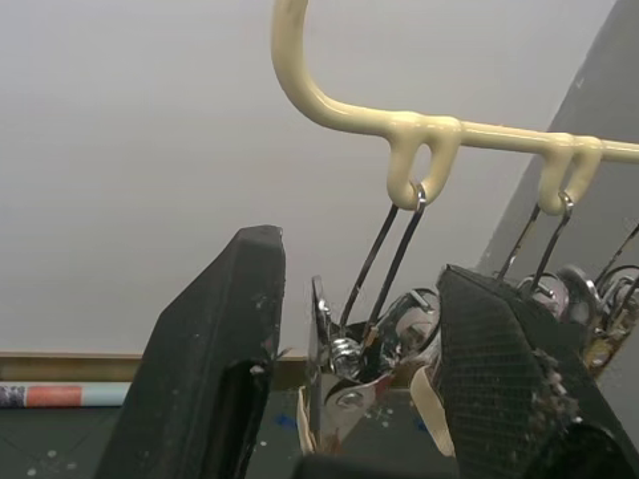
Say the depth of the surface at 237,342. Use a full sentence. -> The z-distance from the camera to the surface at 237,342 is 66 millimetres.
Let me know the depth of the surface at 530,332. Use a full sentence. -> The depth at the surface at 530,332 is 74 millimetres.
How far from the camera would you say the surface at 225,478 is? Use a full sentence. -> The surface at 225,478 is at a depth of 69 millimetres.
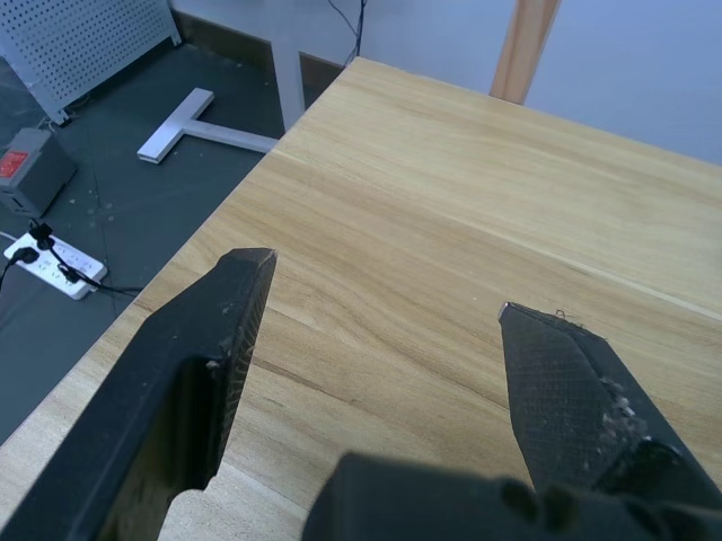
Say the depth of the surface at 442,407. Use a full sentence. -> The z-distance from the camera to the surface at 442,407 is 182 millimetres.
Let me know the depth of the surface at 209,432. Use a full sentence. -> The depth at the surface at 209,432 is 67 millimetres.
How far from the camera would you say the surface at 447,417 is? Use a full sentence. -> The surface at 447,417 is at a depth of 180 millimetres.
